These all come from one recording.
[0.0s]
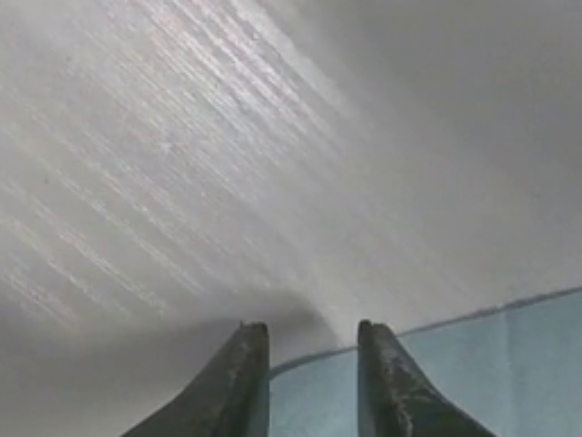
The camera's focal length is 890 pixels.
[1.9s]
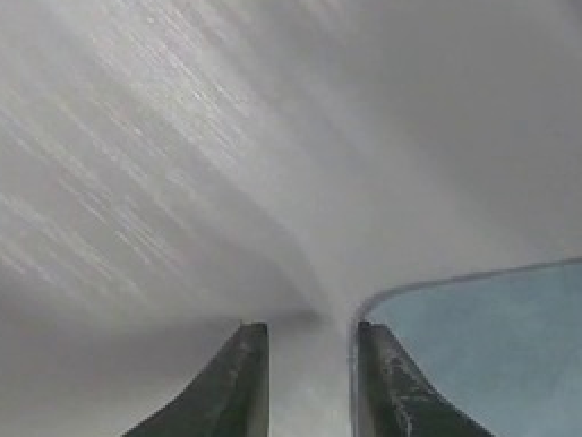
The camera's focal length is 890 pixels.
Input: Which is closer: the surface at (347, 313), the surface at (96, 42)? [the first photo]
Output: The surface at (96, 42).
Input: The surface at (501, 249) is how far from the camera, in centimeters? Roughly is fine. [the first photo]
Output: About 17 cm.
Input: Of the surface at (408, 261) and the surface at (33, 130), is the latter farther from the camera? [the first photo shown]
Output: Nope.
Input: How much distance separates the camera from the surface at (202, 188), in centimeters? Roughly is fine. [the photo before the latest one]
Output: About 15 cm.
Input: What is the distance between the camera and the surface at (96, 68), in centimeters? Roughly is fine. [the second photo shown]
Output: About 14 cm.
